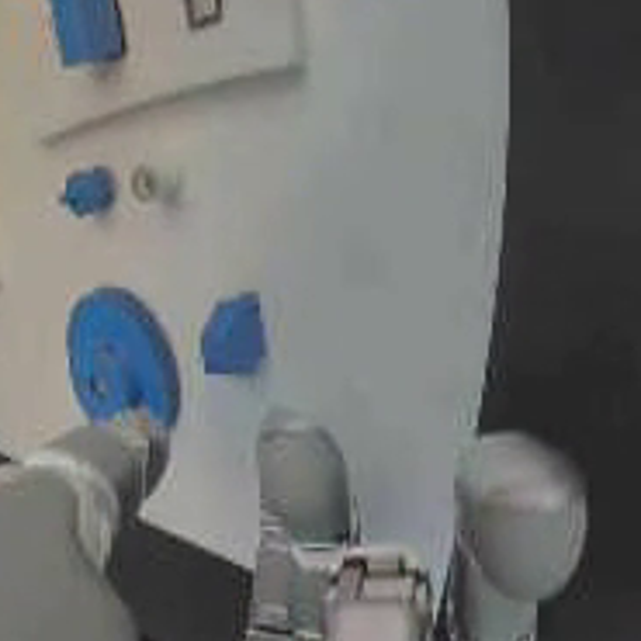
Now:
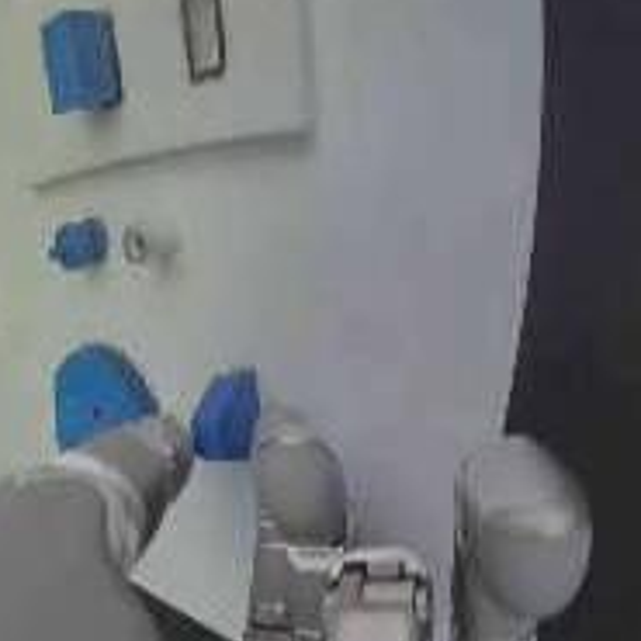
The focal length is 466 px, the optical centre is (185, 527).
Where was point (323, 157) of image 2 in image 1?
[315, 90]
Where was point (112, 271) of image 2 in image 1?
[120, 214]
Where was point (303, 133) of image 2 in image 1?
[296, 69]
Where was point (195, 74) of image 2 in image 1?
[194, 22]
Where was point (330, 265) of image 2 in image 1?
[325, 189]
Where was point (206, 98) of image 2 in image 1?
[205, 43]
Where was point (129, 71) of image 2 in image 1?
[132, 24]
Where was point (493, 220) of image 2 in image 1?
[472, 136]
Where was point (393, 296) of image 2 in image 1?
[384, 213]
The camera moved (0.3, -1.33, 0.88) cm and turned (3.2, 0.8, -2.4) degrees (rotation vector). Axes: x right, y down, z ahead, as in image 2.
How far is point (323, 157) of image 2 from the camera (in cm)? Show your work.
In image 1: (315, 90)
Lens distortion: too large to triangulate
Depth ≈ 9.7 cm
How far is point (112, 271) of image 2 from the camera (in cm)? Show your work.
In image 1: (120, 214)
Lens distortion: too large to triangulate
Depth ≈ 15.9 cm
